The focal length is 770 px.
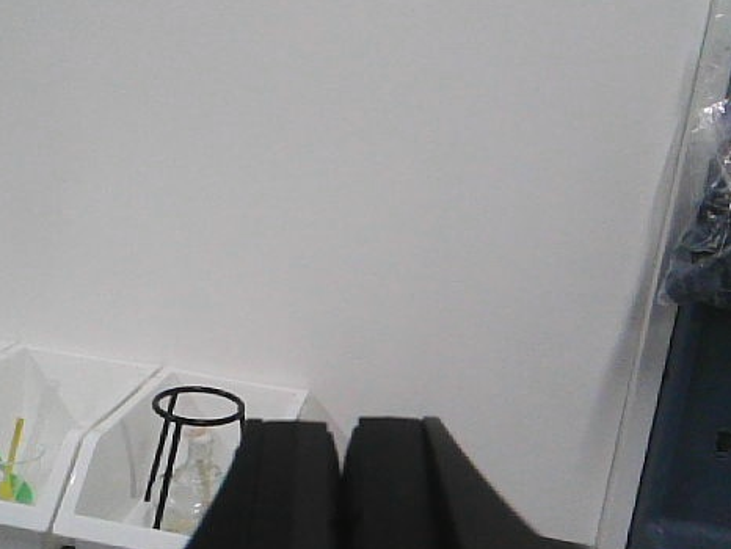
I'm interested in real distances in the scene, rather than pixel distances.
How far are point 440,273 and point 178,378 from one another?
0.289 m

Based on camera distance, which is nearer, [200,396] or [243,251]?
[200,396]

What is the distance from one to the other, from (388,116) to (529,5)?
16.0 cm

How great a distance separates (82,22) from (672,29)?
21.66 inches

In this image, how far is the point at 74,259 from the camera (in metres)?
0.794

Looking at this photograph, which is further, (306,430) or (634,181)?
(634,181)

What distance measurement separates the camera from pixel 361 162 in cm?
75.0

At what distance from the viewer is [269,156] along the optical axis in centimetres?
75.7

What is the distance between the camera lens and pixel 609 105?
2.371ft

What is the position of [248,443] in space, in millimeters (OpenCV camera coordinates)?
(-16, 24, 108)

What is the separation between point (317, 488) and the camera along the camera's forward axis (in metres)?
0.095

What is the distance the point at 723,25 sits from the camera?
0.693 metres

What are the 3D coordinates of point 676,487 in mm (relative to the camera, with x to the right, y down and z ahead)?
(293, 201, 751)

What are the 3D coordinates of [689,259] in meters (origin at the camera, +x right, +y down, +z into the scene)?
(0.268, -0.012, 0.656)

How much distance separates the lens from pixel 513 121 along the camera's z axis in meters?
0.732

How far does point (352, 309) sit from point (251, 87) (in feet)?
0.788

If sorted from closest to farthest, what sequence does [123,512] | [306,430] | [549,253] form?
[306,430]
[123,512]
[549,253]

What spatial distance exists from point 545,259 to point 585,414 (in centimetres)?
16.2

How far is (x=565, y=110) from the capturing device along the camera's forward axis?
726 millimetres

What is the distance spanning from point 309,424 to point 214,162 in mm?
677

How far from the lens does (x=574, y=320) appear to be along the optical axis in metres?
0.762

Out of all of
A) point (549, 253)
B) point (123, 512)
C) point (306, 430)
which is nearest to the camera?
point (306, 430)

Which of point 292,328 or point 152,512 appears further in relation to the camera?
point 292,328
